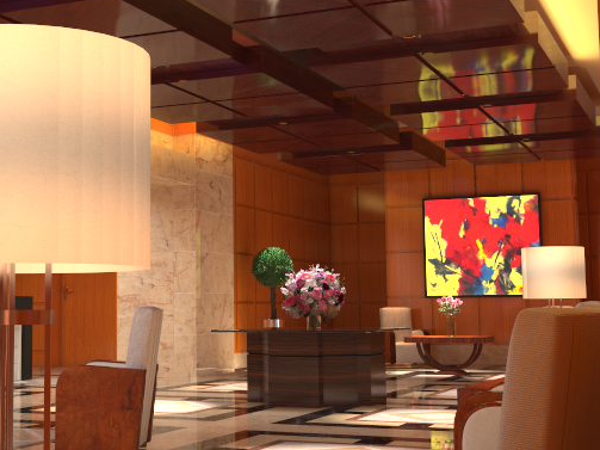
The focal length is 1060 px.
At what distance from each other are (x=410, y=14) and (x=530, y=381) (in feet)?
21.4

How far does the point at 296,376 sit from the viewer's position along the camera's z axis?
33.8ft

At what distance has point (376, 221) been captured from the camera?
21430mm

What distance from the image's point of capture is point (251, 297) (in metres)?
17.7

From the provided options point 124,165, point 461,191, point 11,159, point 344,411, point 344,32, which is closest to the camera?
point 11,159

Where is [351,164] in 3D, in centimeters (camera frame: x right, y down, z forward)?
(82, -99, 1726)

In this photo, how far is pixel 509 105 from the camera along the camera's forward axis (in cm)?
1251

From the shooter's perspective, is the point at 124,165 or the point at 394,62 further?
the point at 394,62

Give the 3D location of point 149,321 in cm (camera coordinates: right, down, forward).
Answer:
(-96, 62, 672)

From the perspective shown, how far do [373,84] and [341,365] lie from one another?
296 cm

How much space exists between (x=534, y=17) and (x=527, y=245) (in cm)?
896

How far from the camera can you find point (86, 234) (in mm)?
1222

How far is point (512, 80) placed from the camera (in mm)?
11134

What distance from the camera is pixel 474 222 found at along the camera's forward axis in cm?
1845

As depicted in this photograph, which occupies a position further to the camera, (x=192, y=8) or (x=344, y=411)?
(x=344, y=411)

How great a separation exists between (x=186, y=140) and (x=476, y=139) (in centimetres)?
420

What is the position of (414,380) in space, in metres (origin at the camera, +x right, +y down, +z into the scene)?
(1.51, 2.05, 14.27)

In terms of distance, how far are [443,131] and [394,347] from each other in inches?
187

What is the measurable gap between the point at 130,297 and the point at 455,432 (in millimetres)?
11415

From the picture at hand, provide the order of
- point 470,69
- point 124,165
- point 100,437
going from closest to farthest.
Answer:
1. point 124,165
2. point 100,437
3. point 470,69

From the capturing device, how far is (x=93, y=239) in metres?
1.23

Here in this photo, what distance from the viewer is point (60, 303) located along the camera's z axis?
1775cm

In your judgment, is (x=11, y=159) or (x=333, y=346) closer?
(x=11, y=159)
